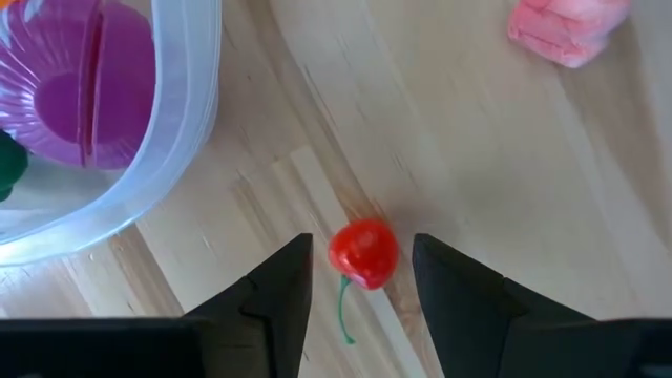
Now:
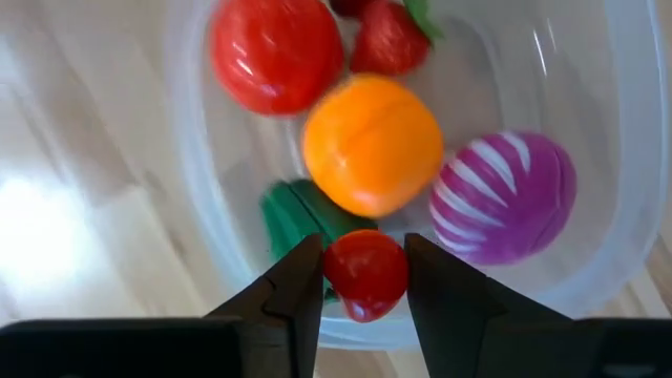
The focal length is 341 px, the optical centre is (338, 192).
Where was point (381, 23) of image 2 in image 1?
out of view
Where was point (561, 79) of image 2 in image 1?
out of view
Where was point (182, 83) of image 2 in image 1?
out of view
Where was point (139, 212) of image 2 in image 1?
out of view
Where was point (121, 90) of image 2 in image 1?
out of view
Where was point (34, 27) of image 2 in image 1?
out of view
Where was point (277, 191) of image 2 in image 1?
out of view
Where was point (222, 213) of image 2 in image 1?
out of view
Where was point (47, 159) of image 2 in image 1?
out of view
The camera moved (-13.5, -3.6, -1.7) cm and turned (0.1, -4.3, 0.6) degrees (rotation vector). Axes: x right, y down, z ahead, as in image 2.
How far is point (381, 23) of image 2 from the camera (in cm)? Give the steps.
Same point in image 1: out of view, so can't triangulate
Depth by eye ≈ 12.9 cm
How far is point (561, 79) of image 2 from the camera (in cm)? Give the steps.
Same point in image 1: out of view, so can't triangulate
Depth by eye ≈ 15.0 cm
